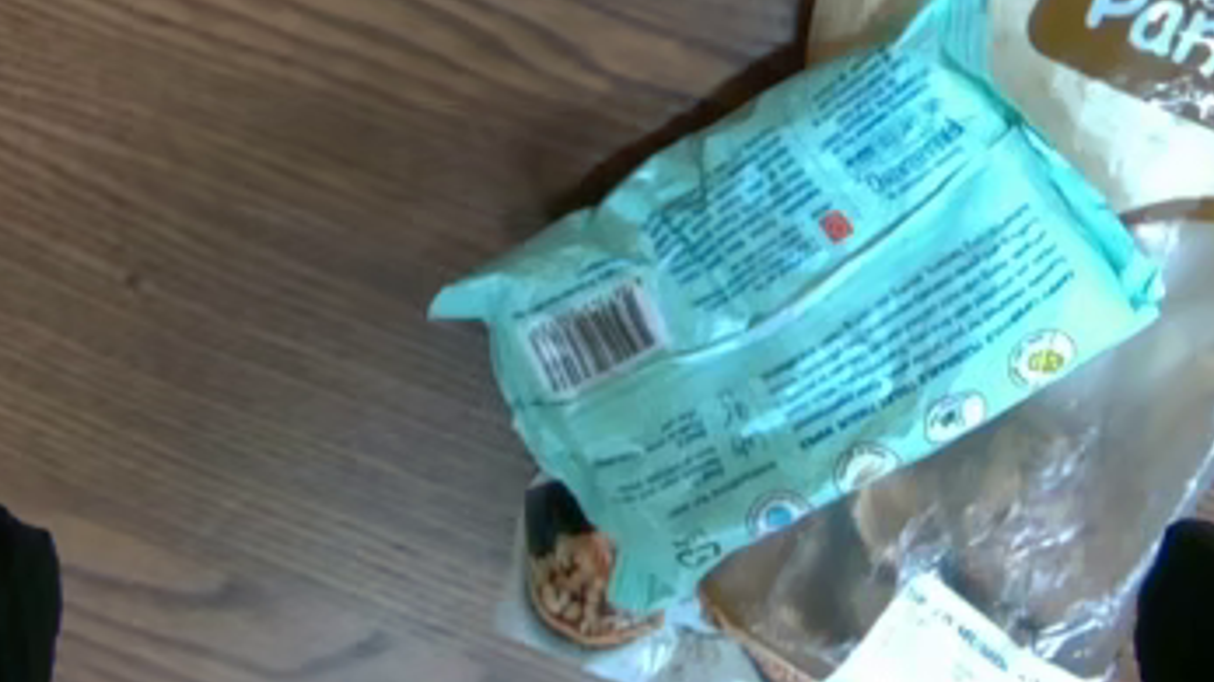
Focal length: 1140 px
[request] Estimate the camera's range to the teal packet at pixel (855, 267). A rough figure will do.
[reply] Approximately 21 cm.
[request] Before I do anything, I need to know how wide the teal packet at pixel (855, 267) is. A rough figure will do.
[reply] About 7 cm, judging by the image.
[request] What size is the teal packet at pixel (855, 267) along its longest edge? A rough figure will do.
[reply] Roughly 12 cm at its longest.
